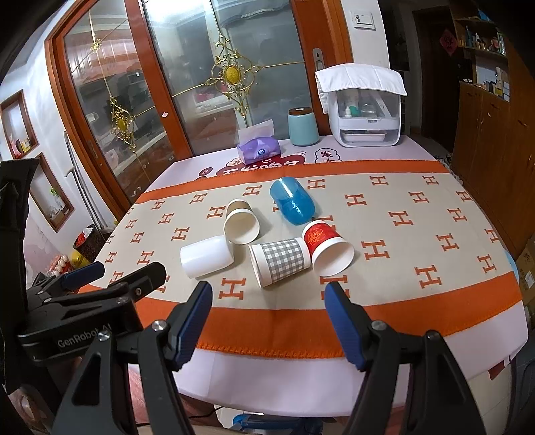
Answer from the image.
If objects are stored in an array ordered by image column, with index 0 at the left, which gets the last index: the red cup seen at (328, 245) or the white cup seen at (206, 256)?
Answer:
the red cup
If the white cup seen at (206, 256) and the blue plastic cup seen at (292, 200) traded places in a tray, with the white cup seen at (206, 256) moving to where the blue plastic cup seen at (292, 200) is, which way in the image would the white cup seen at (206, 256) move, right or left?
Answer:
right
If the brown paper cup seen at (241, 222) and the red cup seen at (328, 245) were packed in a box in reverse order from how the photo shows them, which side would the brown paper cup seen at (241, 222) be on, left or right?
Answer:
right
